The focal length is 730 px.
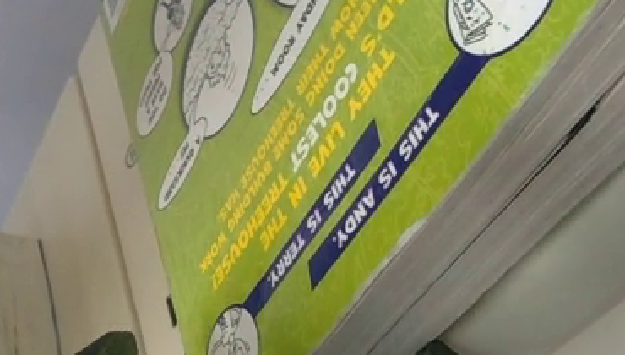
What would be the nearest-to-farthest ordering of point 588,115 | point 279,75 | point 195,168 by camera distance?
point 588,115
point 279,75
point 195,168

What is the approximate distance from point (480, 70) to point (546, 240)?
0.03 meters

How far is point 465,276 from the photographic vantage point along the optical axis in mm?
122

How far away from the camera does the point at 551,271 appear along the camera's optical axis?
0.417ft

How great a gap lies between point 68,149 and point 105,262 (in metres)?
0.08

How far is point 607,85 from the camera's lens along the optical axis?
10.3cm

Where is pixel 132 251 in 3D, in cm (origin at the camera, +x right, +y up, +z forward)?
(-6.9, -2.8, 27.5)

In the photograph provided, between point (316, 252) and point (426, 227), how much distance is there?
0.03 m

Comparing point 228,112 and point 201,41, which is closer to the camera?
point 228,112

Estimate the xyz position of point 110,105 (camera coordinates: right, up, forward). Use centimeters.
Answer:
(-8.7, 3.0, 31.7)

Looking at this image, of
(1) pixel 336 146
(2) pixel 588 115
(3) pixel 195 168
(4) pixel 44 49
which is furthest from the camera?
(4) pixel 44 49

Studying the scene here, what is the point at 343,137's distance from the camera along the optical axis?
0.430 ft

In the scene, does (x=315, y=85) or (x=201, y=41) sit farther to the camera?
(x=201, y=41)

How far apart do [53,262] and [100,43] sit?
0.11 m

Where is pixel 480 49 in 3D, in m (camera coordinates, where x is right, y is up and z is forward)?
(0.024, 0.018, 0.109)

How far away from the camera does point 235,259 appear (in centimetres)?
15.4

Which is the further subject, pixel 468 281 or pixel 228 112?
pixel 228 112

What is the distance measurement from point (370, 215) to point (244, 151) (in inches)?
1.86

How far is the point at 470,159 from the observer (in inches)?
4.18

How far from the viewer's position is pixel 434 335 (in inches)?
5.21

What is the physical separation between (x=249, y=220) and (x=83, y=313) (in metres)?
0.18

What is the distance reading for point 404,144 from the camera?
0.12 metres

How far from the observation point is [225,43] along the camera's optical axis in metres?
0.18
